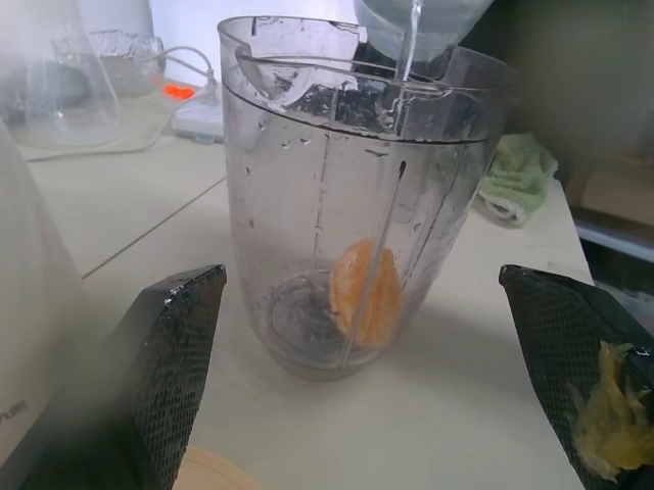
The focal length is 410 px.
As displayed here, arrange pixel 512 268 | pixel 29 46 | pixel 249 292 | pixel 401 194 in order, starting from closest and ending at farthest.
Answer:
1. pixel 512 268
2. pixel 401 194
3. pixel 249 292
4. pixel 29 46

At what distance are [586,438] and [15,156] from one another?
222mm

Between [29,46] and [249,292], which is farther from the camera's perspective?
[29,46]

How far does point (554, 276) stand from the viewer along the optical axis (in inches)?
3.28

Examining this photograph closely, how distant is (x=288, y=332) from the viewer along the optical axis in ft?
0.68

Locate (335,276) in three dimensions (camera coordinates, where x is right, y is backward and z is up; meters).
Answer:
(0.004, -0.175, -0.012)

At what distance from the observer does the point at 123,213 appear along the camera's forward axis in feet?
1.17

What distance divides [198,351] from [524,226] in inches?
17.78

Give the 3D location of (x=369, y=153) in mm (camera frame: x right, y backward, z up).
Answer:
(14, -134, 31)

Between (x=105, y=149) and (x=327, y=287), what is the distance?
391mm

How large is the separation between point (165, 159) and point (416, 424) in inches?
14.93

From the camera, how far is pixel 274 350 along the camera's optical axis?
22.8 cm

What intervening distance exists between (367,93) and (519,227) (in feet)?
1.27

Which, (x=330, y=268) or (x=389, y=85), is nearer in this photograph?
(x=389, y=85)

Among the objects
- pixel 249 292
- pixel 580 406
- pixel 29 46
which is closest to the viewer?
pixel 580 406

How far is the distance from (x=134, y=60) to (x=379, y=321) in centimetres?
58.2

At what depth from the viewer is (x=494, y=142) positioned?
6.10 inches

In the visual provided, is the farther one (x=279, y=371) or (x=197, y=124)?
(x=197, y=124)

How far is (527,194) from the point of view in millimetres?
454

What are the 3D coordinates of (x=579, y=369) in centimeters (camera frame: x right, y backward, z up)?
(4.4, -7.0, -2.1)

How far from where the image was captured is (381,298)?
0.19 meters

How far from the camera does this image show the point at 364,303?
7.48 inches

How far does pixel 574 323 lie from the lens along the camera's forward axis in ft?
0.24
